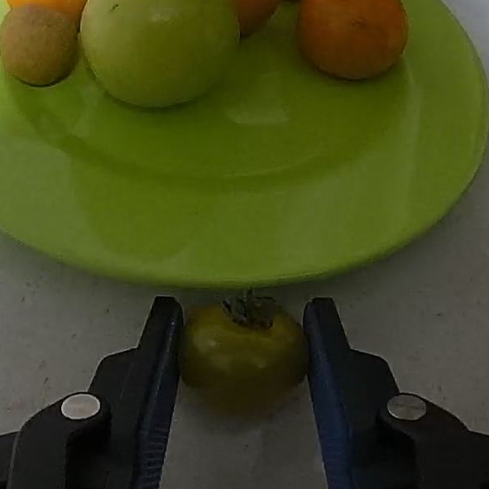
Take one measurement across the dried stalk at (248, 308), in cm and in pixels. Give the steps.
True size ≈ 1.1 cm
Edge pixels: (225, 300), (272, 317)
Size in pixels = √((272 - 225)² + (317 - 300)²) = 50 px
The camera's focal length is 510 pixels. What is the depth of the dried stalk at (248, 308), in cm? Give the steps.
Distance = focal length × true size / size in pixels = 510 × 1.1 / 50 = 11.2 cm
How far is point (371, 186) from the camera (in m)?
0.15
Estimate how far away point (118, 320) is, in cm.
12.9
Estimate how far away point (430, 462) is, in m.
0.06
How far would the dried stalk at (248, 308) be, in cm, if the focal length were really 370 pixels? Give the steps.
Distance = focal length × true size / size in pixels = 370 × 1.1 / 50 = 8.1 cm
